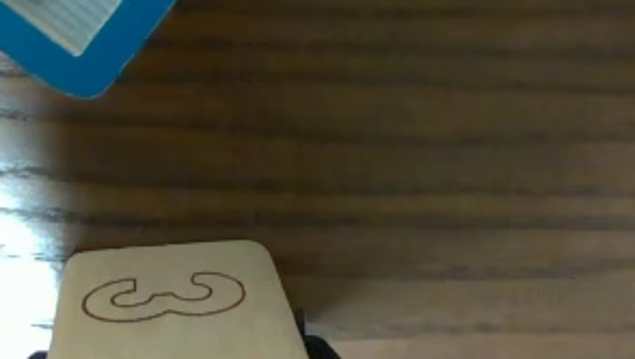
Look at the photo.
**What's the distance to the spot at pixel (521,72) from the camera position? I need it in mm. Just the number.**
102

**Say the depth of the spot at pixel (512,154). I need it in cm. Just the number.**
10.6

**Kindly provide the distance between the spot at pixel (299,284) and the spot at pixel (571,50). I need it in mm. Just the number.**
49

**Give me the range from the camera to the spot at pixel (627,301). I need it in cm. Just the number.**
12.0

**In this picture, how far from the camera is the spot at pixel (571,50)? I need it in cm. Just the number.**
10.2

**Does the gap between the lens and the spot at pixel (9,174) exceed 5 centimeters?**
Yes

